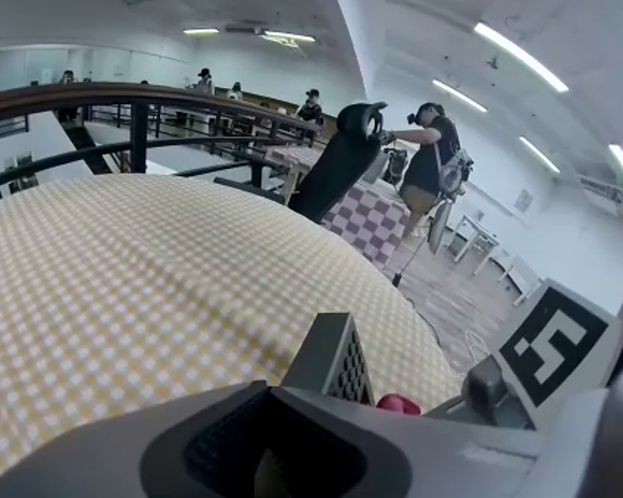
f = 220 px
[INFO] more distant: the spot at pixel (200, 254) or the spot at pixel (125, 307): spot at pixel (200, 254)
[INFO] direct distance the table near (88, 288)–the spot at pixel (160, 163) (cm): 470.3
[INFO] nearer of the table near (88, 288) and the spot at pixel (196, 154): table near (88, 288)
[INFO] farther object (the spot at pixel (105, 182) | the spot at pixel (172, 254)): spot at pixel (105, 182)
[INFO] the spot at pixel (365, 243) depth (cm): 149.5
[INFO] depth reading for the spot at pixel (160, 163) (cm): 365.9
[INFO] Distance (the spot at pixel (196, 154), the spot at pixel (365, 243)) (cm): 390.8
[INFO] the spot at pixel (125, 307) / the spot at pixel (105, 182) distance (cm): 40.8
